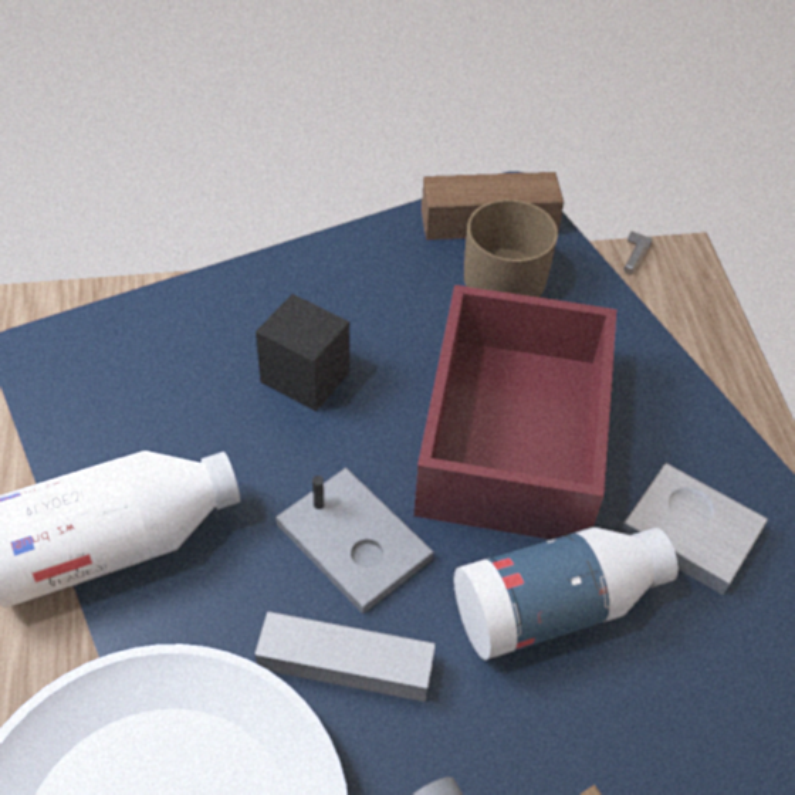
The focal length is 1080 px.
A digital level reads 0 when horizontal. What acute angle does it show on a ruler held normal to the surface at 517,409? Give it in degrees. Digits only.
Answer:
90
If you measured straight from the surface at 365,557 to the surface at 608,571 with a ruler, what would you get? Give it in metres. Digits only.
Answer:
0.14
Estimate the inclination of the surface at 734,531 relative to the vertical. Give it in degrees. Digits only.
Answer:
90
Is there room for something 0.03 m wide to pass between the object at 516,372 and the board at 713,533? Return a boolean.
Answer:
false
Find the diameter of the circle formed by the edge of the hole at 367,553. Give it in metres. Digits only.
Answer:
0.02
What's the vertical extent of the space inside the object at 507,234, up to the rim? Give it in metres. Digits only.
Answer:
0.04
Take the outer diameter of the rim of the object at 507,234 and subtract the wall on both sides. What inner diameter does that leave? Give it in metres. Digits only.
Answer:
0.06
